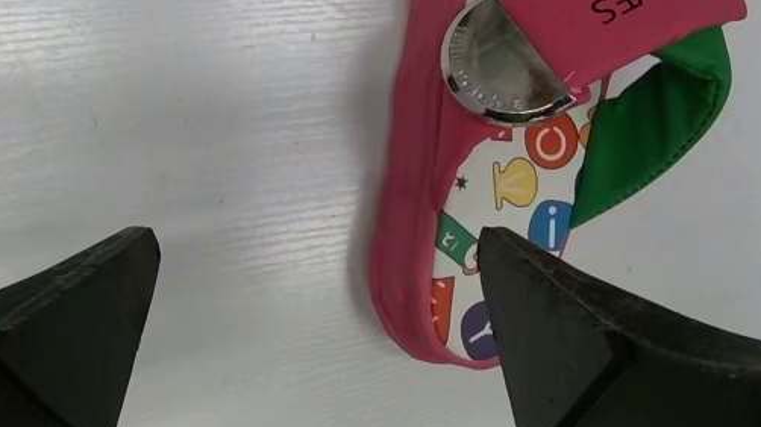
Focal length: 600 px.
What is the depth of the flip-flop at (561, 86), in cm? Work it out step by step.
Real span ≈ 12.0 cm
Edges: (401, 59), (717, 113)
Span in pixels = √((717 − 401)² + (113 − 59)²) = 321 px
Distance from the camera = focal length × real span ÷ span in pixels = 600 × 12.0 ÷ 321 = 22.4 cm
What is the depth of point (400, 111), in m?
0.25
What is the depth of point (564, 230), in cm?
25.5
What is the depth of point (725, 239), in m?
0.34
